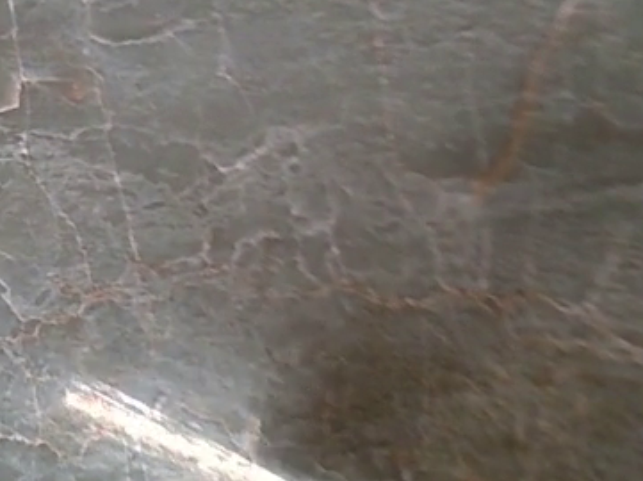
further back: pixel <606, 88> or pixel <48, 130> - pixel <48, 130>
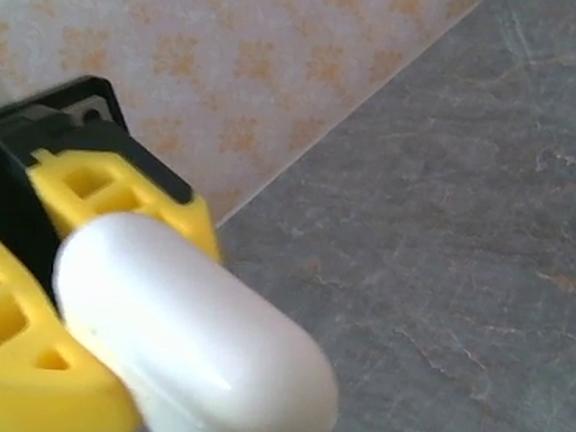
further back: pixel <125, 148> or pixel <44, 331> - pixel <125, 148>
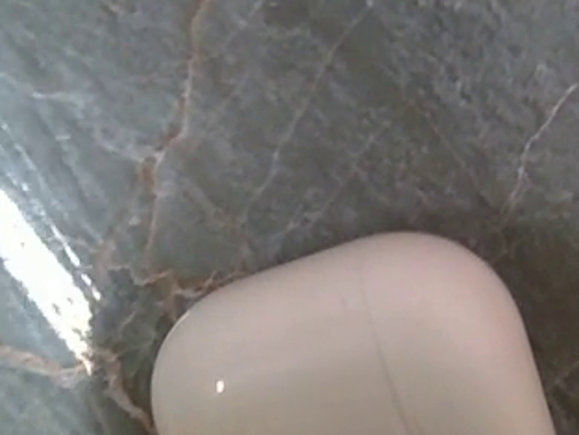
further back: pixel <65, 432> or pixel <232, 380> - pixel <65, 432>
